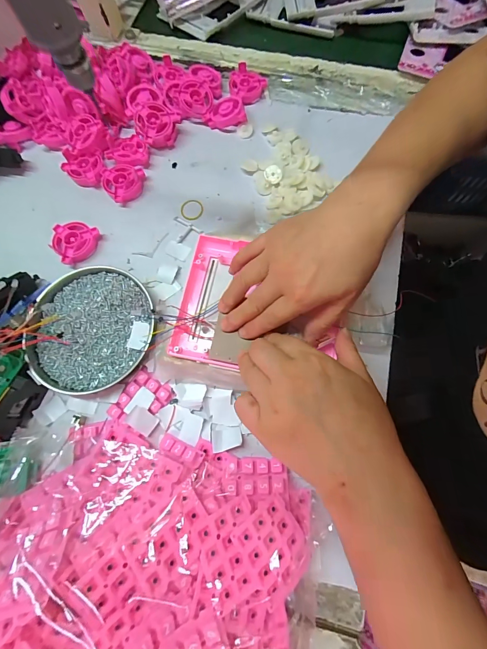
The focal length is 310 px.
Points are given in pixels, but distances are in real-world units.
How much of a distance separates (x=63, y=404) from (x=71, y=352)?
0.06 metres

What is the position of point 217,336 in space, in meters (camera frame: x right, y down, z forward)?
(-0.025, 0.010, 0.310)

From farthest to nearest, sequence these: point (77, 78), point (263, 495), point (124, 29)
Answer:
point (124, 29) → point (263, 495) → point (77, 78)

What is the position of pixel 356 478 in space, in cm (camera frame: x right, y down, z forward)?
(6.8, 9.1, 19.1)

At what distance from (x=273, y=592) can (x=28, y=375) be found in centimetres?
29.1

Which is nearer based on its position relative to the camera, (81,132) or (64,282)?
(64,282)

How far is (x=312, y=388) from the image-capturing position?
0.21 m

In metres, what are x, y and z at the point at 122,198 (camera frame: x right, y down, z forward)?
(-0.155, -0.163, 0.387)

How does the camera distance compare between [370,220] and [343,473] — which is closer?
[343,473]

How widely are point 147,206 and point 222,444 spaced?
302mm

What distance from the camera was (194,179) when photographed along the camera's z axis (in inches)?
15.64

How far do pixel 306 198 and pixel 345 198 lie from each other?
0.16 metres

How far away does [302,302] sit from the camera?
24.3 centimetres

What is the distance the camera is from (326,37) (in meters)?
0.44

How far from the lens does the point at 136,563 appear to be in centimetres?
24.3

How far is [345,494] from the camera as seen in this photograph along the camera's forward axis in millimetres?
193

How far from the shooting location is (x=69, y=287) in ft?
1.17

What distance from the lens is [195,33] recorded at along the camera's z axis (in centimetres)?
45.6

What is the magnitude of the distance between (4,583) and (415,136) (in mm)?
460

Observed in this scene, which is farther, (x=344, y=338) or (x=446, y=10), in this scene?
(x=446, y=10)

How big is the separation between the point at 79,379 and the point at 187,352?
0.12m

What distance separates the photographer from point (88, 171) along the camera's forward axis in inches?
15.51

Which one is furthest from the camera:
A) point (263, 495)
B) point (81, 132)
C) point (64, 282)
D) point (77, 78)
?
point (81, 132)
